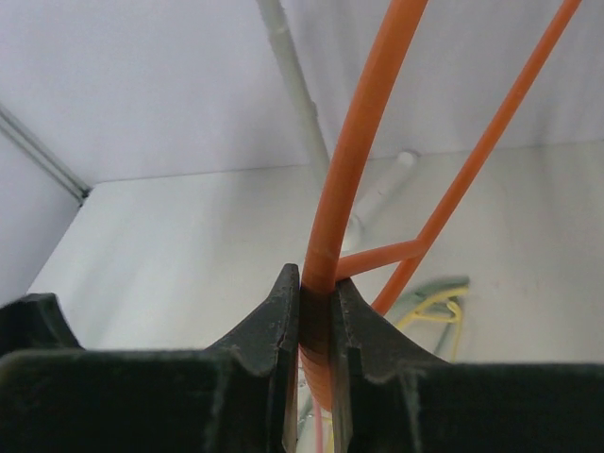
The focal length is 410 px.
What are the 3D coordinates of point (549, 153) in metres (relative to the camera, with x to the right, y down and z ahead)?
(0.393, -0.116, 0.623)

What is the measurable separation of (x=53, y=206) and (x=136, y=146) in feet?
0.911

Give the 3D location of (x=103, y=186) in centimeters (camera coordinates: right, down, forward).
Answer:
(-45.5, -9.2, 95.4)

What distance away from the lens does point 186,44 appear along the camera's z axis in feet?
2.058

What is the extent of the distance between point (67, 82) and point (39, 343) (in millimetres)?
614

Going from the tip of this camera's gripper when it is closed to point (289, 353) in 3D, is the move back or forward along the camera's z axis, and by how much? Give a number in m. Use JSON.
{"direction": "back", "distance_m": 0.076}

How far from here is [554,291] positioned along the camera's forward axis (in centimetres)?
49.6

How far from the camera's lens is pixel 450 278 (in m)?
0.550

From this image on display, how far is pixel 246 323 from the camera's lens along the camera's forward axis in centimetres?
9.0

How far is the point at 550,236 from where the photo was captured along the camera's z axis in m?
0.541

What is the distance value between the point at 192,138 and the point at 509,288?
607 mm

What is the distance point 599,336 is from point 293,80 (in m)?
0.448

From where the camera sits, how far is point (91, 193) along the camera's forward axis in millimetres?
951

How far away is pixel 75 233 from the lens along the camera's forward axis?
0.879 m

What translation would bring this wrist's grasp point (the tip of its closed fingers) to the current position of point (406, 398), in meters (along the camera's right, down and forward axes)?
(0.002, -0.004, -0.118)

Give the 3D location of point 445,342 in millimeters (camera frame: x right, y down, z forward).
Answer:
(181, 145, 501)

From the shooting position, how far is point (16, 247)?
87.2cm

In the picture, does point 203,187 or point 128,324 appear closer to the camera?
point 128,324

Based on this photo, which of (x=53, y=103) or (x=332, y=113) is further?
(x=53, y=103)

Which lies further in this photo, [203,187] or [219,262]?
[203,187]

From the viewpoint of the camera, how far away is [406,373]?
1.29 inches

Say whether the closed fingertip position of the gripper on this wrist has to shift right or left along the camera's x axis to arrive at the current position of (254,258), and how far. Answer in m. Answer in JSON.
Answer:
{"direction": "left", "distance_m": 0.085}

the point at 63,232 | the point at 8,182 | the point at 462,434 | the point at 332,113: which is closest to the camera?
the point at 462,434

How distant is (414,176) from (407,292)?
8.59 inches

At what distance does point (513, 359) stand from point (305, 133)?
361 millimetres

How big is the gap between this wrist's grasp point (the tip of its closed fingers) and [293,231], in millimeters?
543

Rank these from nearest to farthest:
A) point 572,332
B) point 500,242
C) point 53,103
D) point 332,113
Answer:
point 572,332 → point 500,242 → point 332,113 → point 53,103
